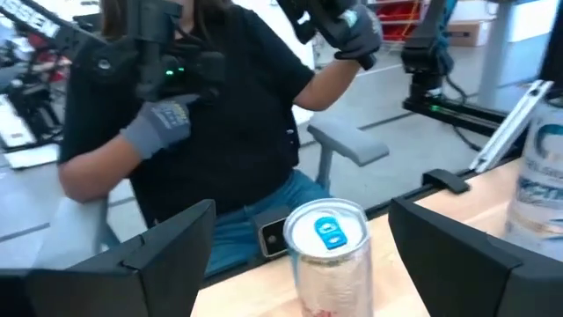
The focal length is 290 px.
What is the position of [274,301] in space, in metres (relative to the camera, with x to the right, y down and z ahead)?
(-0.004, 0.139, 0.281)

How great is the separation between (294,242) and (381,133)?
2338 millimetres

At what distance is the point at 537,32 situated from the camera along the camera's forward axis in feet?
9.134

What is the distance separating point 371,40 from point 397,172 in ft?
4.976

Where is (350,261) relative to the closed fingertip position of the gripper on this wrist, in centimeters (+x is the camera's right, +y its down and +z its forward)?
(2.9, 3.8, 5.1)

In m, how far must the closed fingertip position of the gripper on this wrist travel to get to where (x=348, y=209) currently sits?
0.081

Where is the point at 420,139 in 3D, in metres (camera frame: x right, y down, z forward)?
(1.070, -0.157, 2.153)

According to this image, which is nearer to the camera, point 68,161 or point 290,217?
point 290,217

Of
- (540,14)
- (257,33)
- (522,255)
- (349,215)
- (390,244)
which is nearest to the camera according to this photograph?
(522,255)

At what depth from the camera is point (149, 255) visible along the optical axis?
64 mm

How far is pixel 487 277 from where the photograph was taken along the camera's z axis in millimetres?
63

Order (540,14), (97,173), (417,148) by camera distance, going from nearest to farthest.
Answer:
(97,173) → (417,148) → (540,14)

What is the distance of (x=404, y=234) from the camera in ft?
0.316

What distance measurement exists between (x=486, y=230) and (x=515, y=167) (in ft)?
0.520

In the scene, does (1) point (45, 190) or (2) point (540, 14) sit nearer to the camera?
(1) point (45, 190)

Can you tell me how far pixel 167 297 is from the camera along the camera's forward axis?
0.071 meters

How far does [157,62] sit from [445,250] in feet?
1.183

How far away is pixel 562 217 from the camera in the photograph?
0.245m

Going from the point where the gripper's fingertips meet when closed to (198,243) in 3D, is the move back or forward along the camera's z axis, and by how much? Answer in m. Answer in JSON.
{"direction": "back", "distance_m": 0.021}

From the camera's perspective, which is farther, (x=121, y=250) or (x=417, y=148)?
(x=417, y=148)

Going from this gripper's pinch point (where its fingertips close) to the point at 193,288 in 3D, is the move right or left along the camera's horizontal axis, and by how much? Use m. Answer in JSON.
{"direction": "left", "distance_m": 0.036}

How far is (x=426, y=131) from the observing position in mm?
2259

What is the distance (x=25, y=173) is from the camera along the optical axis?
2425 millimetres

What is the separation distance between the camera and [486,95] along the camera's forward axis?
2164mm

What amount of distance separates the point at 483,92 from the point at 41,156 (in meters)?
3.633

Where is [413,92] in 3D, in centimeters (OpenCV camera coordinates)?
(30.5, -15.4, 64.5)

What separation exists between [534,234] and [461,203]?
99mm
